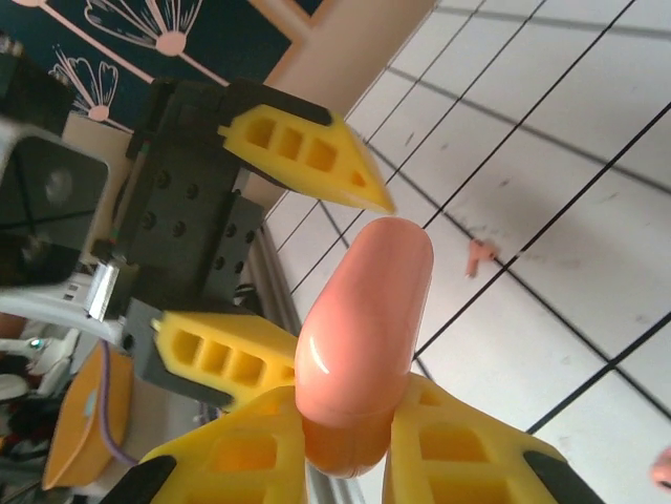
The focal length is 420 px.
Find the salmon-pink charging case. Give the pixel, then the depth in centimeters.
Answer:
[367,315], 7.3 centimeters

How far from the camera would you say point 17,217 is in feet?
0.323

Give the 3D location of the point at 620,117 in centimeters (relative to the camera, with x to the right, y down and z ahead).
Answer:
(20.9, -10.2, 30.0)

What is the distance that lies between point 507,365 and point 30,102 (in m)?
0.285

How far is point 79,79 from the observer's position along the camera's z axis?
1.892 feet

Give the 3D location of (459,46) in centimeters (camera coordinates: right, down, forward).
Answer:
(15.0, -25.1, 49.3)

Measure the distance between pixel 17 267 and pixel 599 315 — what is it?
11.25 inches

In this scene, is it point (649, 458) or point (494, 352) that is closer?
point (649, 458)

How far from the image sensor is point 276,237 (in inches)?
24.64

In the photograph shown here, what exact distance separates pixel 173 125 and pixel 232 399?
0.338ft

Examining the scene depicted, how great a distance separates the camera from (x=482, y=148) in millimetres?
389

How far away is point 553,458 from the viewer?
60mm

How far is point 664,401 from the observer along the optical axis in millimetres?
212

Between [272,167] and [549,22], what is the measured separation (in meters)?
0.392

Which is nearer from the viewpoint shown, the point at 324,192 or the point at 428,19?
the point at 324,192

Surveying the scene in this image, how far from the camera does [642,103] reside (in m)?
0.292

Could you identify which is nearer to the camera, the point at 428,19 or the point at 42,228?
the point at 42,228

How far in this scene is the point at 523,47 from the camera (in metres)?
0.408
